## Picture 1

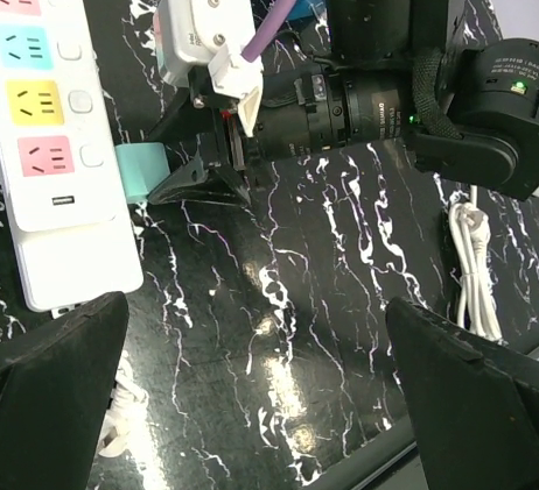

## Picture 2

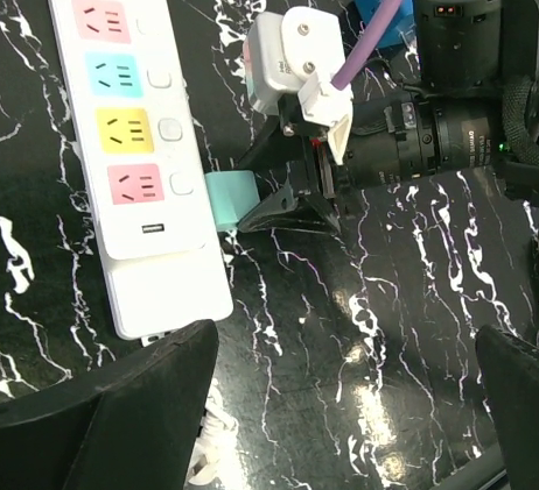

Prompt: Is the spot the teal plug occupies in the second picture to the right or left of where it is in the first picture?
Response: right

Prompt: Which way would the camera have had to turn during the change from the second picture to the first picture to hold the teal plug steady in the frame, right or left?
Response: left

